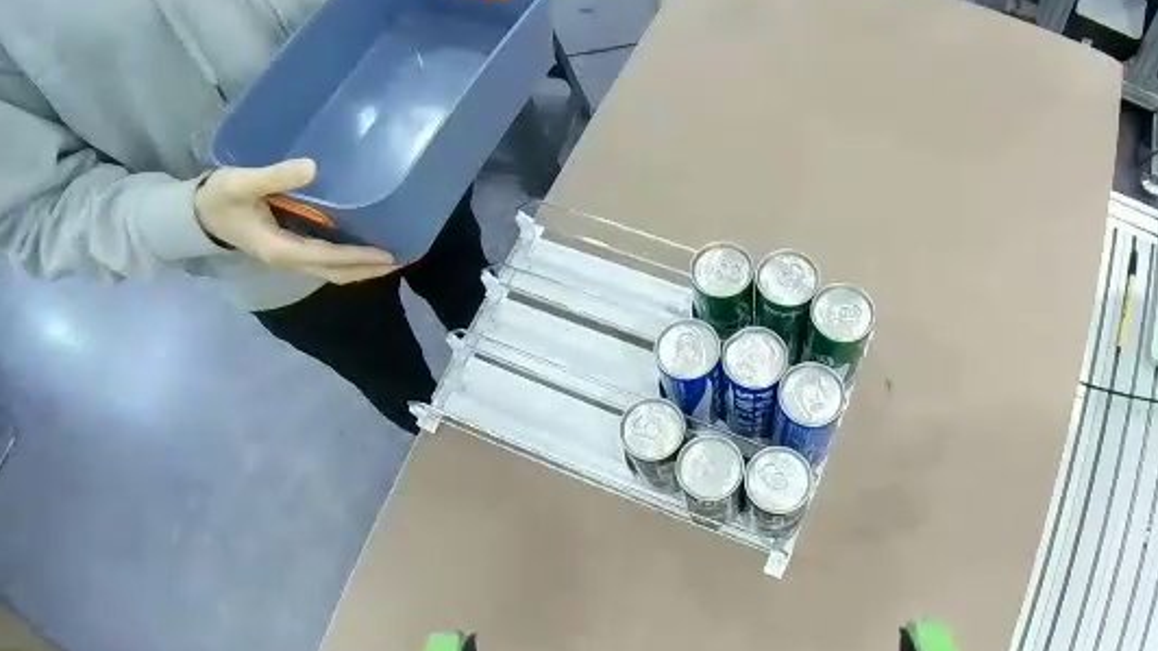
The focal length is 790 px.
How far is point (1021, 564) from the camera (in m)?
0.67
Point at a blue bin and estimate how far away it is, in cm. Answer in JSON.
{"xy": [410, 75], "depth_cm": 65.1}
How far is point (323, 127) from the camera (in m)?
0.61
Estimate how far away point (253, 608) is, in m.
1.56
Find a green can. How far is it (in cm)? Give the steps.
Pixel: (723, 292)
Endpoints: (693, 290), (752, 290)
Span in pixels = 752 - 693 = 59 px
Real span ~ 4.7 cm
Distance from the camera = focal length * real span / span in pixels = 790 * 4.7 / 59 = 62.9 cm
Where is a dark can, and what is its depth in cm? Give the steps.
Pixel: (754, 353)
Endpoints: (723, 383), (778, 383)
Span in pixels = 778 - 723 = 55 px
Real span ~ 4.2 cm
Distance from the camera = focal length * real span / span in pixels = 790 * 4.2 / 55 = 60.3 cm
